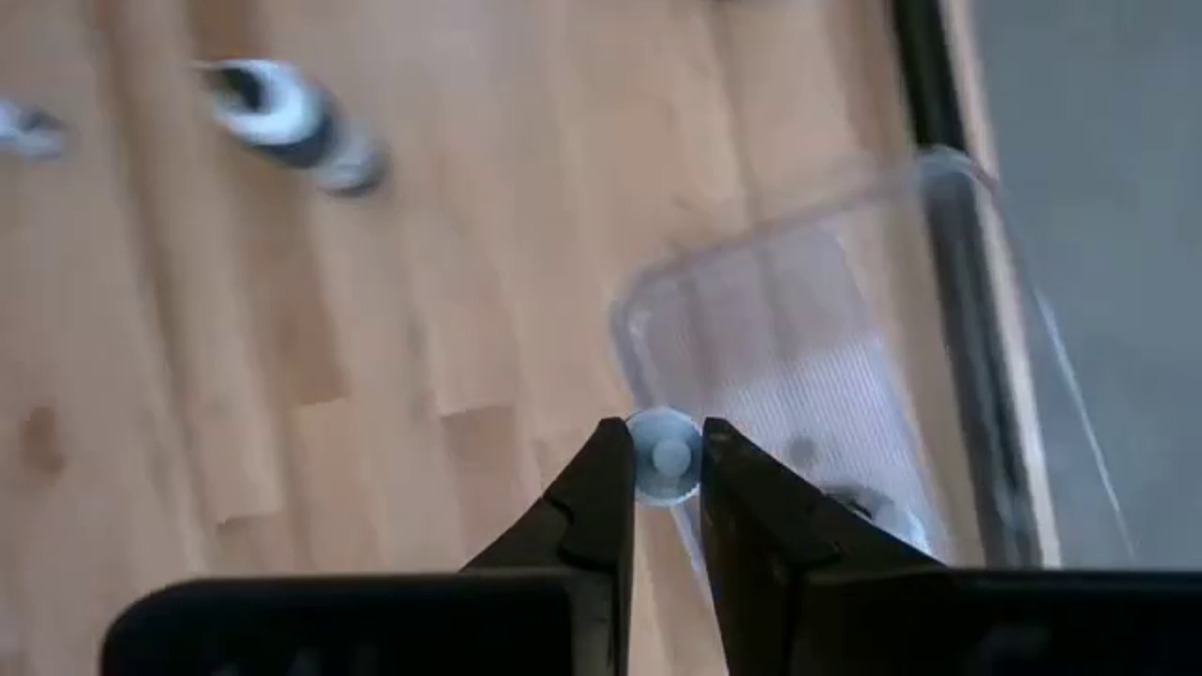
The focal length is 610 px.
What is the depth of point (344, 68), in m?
0.31
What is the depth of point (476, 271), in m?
0.32
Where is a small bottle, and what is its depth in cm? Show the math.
Position in the image: (277, 111)
Edge pixels: (269, 155), (316, 84)
Apparent size = sqrt((316 - 269)^2 + (155 - 84)^2) = 85 px
True size: about 3.3 cm
Distance = focal length * true size / apparent size = 610 * 3.3 / 85 = 23.7 cm
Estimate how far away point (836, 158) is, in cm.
32.5
